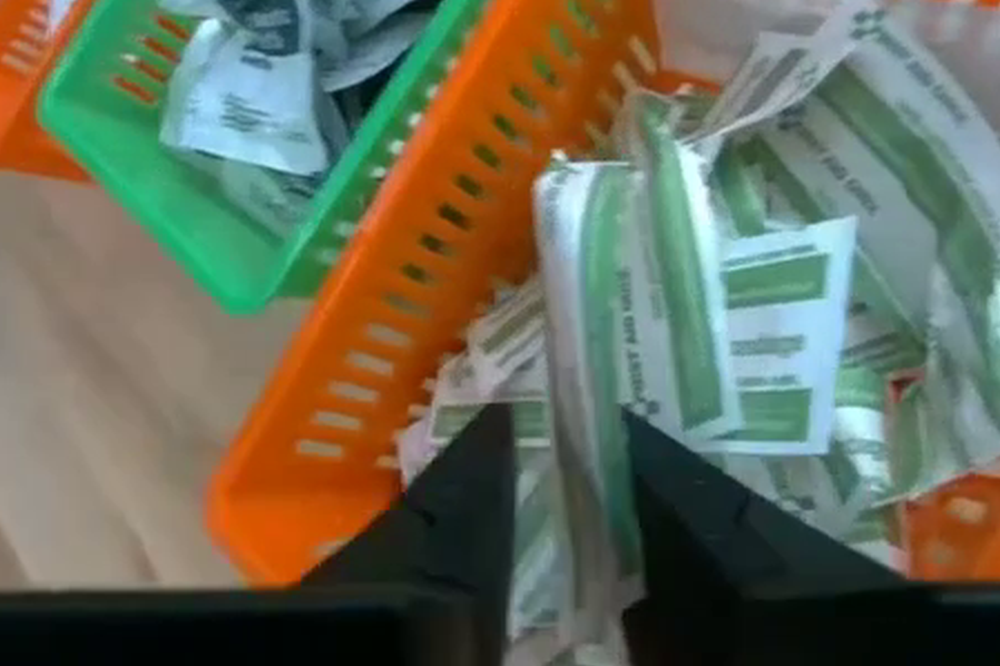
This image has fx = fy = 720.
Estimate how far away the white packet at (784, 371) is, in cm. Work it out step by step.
True span ≈ 2.9 cm
Endpoints: (780, 452), (791, 232)
Apparent span = √((791 − 780)² + (452 − 232)²) = 220 px
Depth = focal length × true span ÷ apparent span = 720 × 2.9 ÷ 220 = 9.5 cm
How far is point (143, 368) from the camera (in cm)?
23.7
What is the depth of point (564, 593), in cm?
10.6
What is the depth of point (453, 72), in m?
0.137
